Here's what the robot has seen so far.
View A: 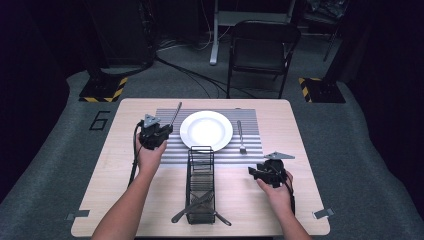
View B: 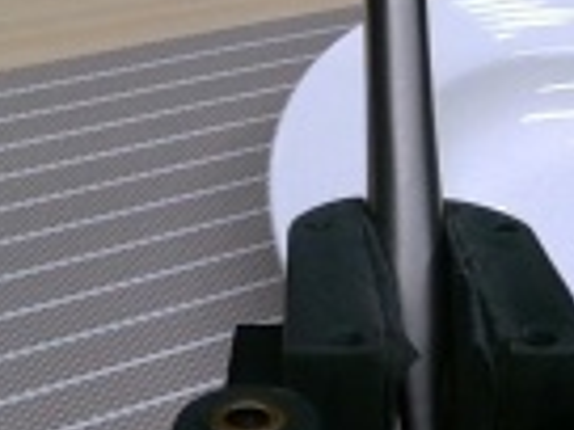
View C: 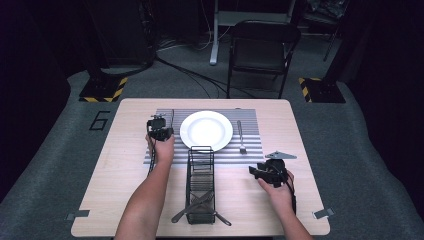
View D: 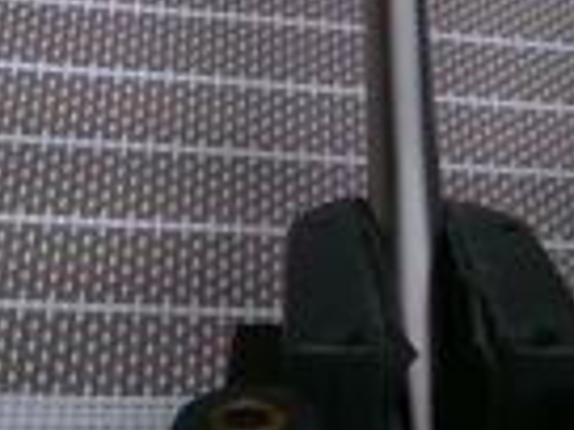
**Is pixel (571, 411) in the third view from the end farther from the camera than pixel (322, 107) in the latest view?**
Nope

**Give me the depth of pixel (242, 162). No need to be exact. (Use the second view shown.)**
Roughly 283 millimeters

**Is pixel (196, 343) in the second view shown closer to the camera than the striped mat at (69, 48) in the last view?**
Nope

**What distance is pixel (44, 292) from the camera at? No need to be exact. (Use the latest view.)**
Roughly 123 millimeters

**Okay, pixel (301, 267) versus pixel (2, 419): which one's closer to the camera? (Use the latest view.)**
Pixel (301, 267)

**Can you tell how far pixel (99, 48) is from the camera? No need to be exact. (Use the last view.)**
Roughly 142 millimeters

